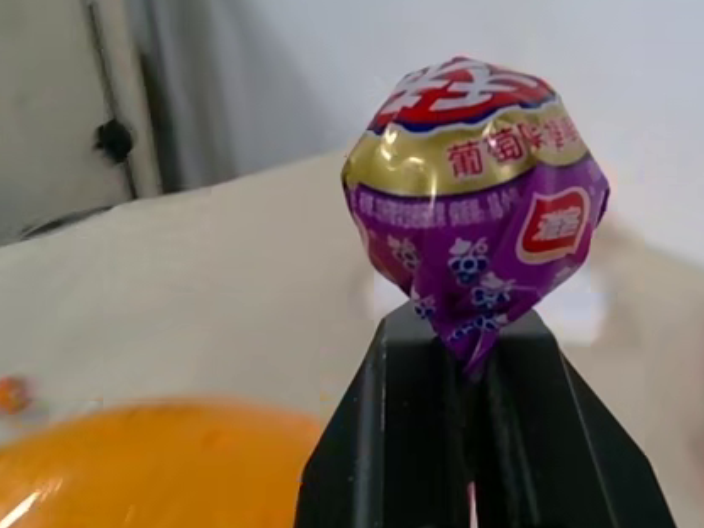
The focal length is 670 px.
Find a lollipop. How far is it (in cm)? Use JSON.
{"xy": [474, 198], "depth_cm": 7.0}
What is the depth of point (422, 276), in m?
0.07
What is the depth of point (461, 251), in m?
0.07
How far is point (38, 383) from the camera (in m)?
0.52
